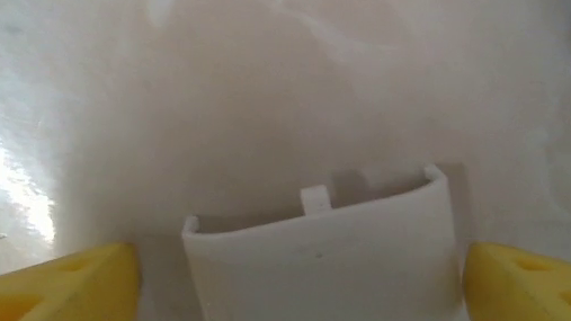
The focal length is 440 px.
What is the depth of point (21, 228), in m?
0.089
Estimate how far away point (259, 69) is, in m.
0.088
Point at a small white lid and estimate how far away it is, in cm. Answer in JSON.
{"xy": [322, 275], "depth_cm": 8.7}
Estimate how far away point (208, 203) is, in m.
0.092
